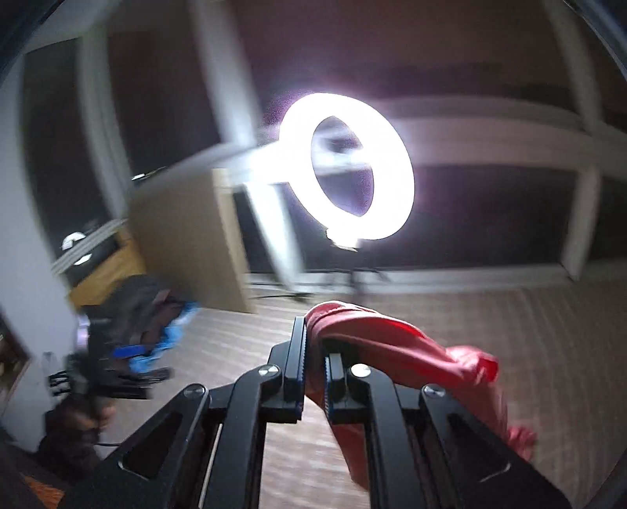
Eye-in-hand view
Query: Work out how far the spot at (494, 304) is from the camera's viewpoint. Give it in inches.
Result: 17.5 in.
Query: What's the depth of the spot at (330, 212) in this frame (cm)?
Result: 46.2 cm.
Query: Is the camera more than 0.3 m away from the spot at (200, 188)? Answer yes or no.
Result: Yes.
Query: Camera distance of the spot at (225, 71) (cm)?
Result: 41.5 cm.
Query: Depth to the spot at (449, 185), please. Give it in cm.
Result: 47.8 cm.
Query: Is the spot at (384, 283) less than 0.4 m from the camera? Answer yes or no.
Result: No.
